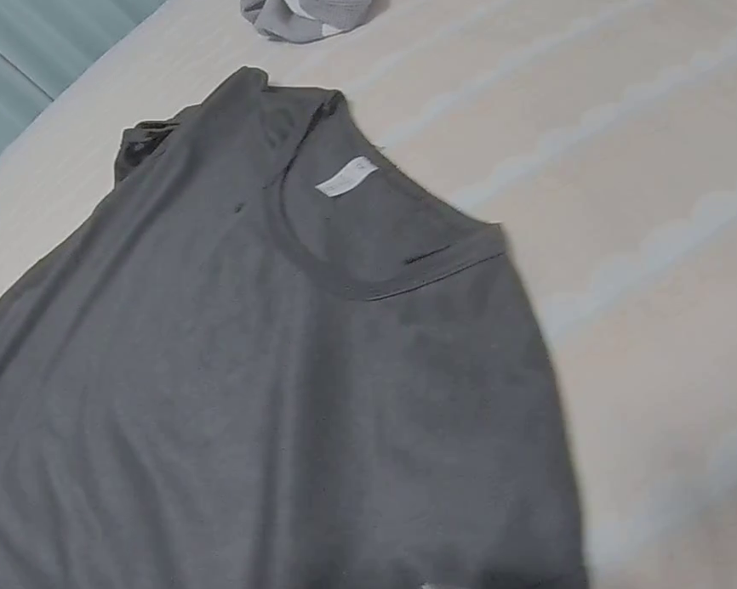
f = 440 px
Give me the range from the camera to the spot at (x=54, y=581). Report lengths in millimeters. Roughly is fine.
162mm.

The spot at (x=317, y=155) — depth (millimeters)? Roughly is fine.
286mm.

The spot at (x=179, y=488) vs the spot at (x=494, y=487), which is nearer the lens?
The spot at (x=494, y=487).

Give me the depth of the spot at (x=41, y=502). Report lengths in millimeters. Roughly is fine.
200mm.

